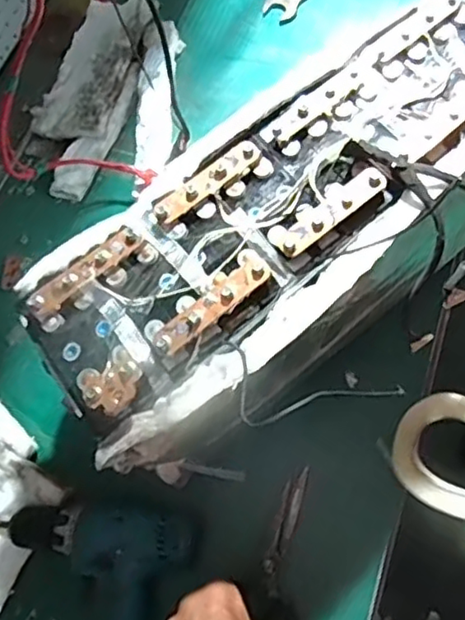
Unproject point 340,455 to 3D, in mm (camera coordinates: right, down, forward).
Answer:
(118, 155, 681)

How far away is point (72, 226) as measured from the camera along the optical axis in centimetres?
80.4

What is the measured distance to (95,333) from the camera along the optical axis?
1.682ft

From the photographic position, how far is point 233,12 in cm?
86.1

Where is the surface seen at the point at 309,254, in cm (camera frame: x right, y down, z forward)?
(6.3, -4.6, 49.9)

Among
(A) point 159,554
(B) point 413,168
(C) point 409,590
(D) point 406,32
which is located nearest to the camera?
(B) point 413,168

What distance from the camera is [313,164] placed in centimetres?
51.8

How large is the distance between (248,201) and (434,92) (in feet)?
0.658

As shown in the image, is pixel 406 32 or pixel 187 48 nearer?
pixel 406 32

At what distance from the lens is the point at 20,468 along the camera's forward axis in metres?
0.689

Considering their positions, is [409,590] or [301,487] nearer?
[301,487]

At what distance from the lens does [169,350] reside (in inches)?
18.84

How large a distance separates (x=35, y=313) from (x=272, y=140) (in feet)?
0.808

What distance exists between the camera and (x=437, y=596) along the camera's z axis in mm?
1157

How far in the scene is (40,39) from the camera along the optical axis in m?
0.889

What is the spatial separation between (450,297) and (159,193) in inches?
10.66

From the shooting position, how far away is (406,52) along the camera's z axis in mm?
544

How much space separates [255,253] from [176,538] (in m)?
0.294

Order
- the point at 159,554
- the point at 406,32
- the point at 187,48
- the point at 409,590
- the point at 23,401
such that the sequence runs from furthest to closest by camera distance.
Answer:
1. the point at 409,590
2. the point at 187,48
3. the point at 23,401
4. the point at 159,554
5. the point at 406,32

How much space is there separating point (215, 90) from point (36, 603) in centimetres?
63.8

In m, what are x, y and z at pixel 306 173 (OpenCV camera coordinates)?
(0.064, -0.119, 0.518)

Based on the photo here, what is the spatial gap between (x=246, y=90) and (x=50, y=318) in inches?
18.36

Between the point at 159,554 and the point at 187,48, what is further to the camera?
the point at 187,48
